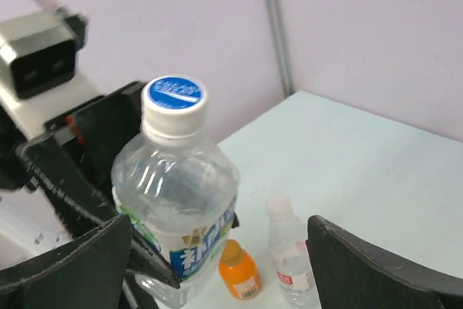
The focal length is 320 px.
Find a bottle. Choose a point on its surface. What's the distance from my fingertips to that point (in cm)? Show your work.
Where the fingertips would meet: pixel (218, 221), depth ≈ 14.9 cm
Bottle: pixel (176, 183), depth ≈ 16.8 cm
Ahead = object depth - fingertip depth = 16.8 - 14.9 = 1.9 cm
Right of the fingertips ≈ -2.2 cm
Down from the fingertips ≈ -1.8 cm
Total distance = √(ahead² + right² + down²) = √(1.9² + (-2.2)² + (-1.8)²) = 3.4 cm
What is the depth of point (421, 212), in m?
0.59
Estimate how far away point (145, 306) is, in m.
0.62
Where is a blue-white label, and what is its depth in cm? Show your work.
Position in the image: (172, 92)
Opposite edges: (148, 92), (202, 92)
Span in pixels = 202 - 148 = 54 px
Actual span ≈ 2.4 cm
Distance from the camera = focal length × actual span / span in pixels = 320 × 2.4 / 54 = 14.2 cm
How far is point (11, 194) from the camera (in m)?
0.76
